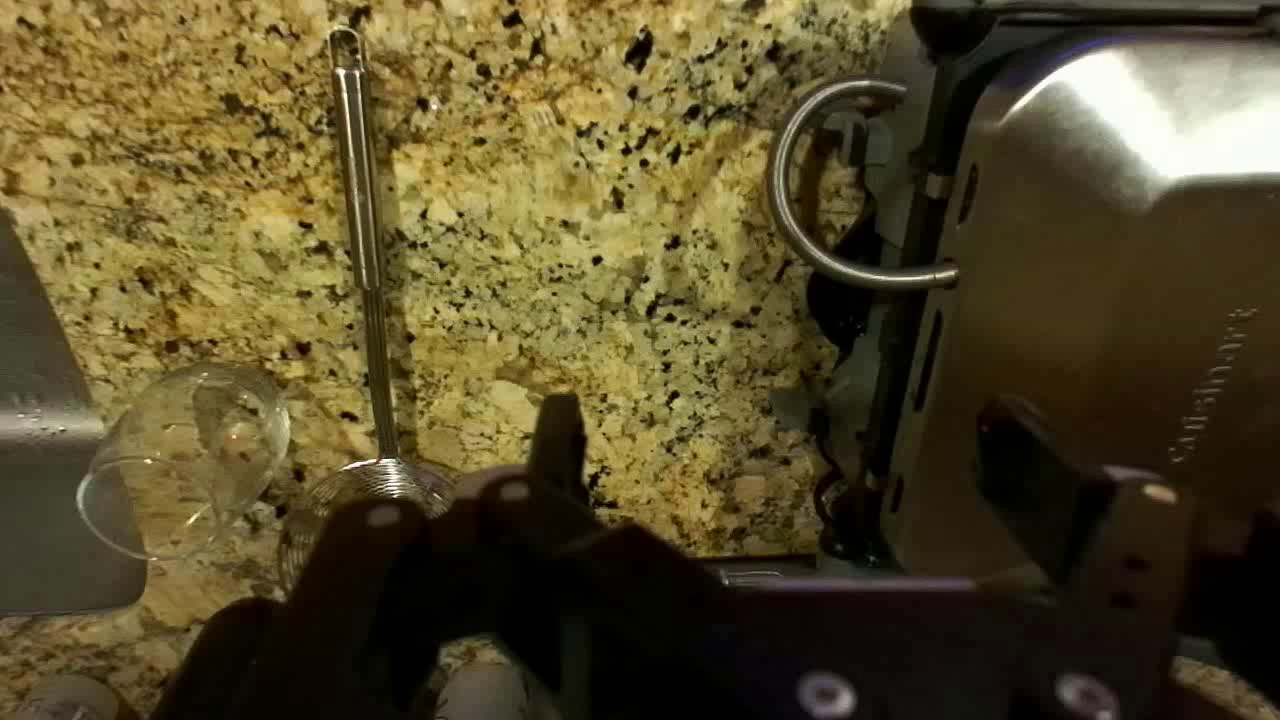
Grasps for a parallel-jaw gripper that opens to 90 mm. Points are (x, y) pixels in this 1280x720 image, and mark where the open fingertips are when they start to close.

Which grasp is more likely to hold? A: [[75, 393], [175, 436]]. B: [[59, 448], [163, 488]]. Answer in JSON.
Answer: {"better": "B", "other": "misses"}

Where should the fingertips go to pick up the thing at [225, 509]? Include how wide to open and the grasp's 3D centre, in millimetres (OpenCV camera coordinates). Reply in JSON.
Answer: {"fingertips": [[69, 494], [160, 501]], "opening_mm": 48, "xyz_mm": [-302, 78, 419]}

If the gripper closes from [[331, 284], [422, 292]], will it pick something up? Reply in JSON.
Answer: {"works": true}

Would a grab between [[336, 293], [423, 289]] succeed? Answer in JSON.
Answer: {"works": true}

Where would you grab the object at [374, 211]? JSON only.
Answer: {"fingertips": [[348, 290], [408, 292]]}

